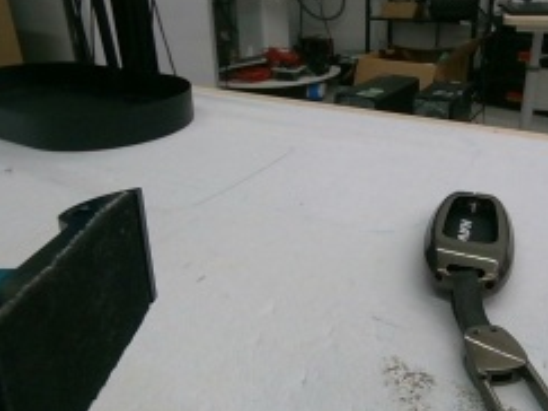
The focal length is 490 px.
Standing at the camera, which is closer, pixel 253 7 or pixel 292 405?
pixel 292 405

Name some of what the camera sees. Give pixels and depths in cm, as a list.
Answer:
- dark grey metallic key fob (467, 235): 22.1 cm

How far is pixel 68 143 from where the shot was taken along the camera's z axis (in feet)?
1.336

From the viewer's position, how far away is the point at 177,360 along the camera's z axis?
189 millimetres

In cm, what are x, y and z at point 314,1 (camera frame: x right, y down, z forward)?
(28.9, -143.1, 337.1)

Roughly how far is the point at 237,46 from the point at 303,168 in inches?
116.79

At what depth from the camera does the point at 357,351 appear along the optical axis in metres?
0.185

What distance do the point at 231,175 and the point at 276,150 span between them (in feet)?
0.186

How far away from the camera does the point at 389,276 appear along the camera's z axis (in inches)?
8.83

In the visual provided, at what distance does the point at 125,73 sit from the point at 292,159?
286 mm

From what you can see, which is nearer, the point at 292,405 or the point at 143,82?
the point at 292,405

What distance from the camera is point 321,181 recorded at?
325mm

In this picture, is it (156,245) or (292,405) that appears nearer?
(292,405)

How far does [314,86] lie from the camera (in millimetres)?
3012

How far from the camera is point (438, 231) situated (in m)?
0.218

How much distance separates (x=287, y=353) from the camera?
187 mm

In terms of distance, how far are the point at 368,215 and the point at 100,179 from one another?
19.1 cm

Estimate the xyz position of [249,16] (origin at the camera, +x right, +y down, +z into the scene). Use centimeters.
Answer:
(-14.7, -116.8, 303.2)
